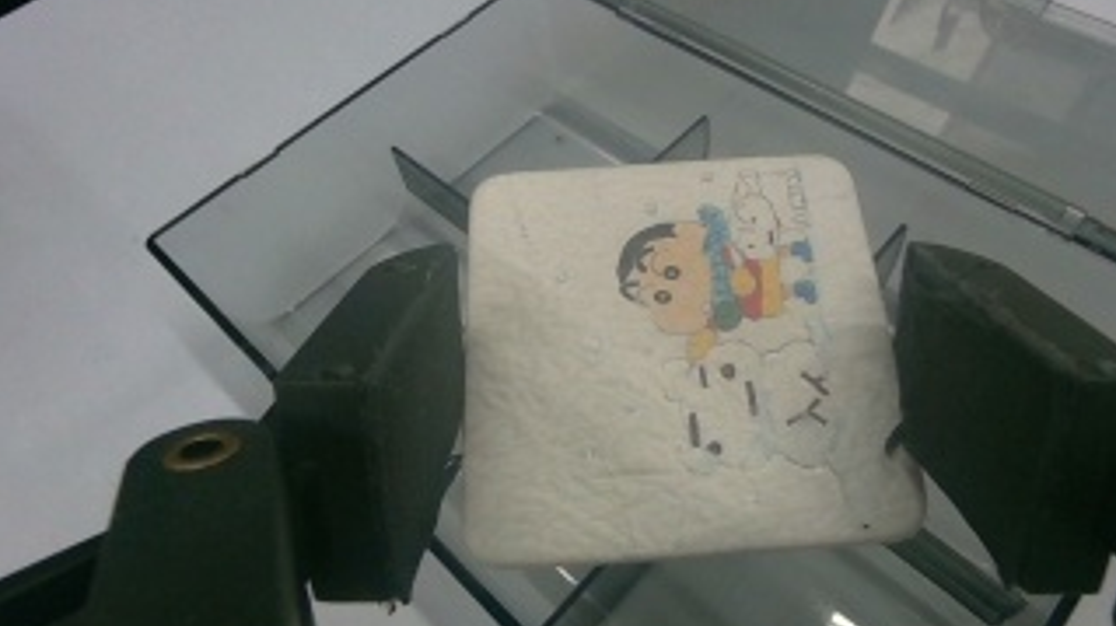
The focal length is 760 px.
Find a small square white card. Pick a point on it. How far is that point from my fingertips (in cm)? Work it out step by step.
Where the fingertips would meet: pixel (685, 351), depth: about 11.2 cm
Small square white card: pixel (683, 389), depth: about 9.0 cm
Forward = object depth - fingertip depth = 9.0 - 11.2 = -2.2 cm
Right of the fingertips: about -0.2 cm
Down from the fingertips: about 0.3 cm
Distance = sqrt(forward^2 + right^2 + down^2) = sqrt((-2.2)^2 + (-0.2)^2 + 0.3^2) = 2.2 cm
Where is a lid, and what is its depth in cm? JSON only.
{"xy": [1114, 134], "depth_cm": 21.5}
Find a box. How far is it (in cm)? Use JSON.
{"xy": [1061, 148], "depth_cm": 21.3}
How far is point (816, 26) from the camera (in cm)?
25.4
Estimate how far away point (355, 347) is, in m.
0.071
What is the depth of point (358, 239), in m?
0.212
